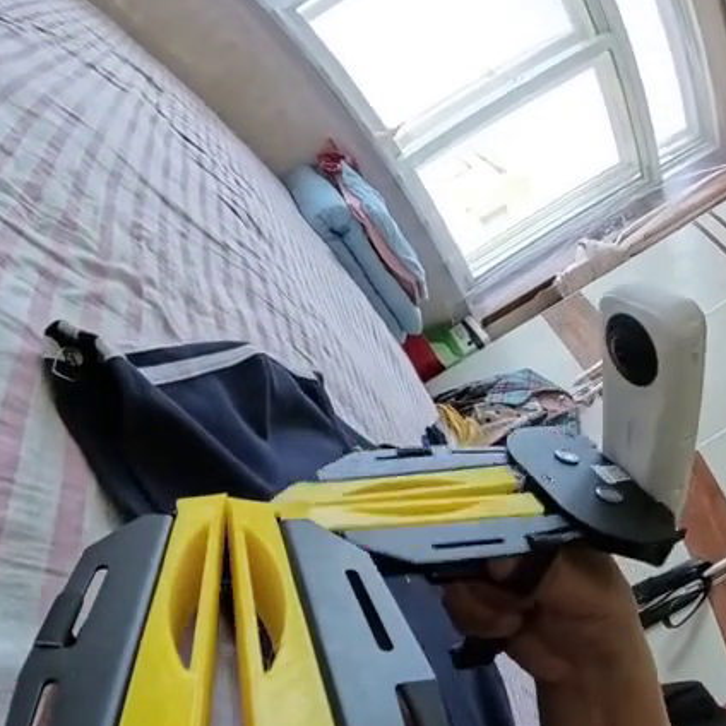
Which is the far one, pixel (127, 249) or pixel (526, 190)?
Pixel (526, 190).
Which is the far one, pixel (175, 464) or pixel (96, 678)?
Pixel (175, 464).
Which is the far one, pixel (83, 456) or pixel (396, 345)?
Pixel (396, 345).
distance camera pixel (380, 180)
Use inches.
About 73.1 inches.
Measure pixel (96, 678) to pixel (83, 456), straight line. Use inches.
About 5.5 inches.
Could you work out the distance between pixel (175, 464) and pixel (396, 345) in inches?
About 48.1 inches.
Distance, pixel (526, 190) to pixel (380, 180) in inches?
About 37.4 inches.
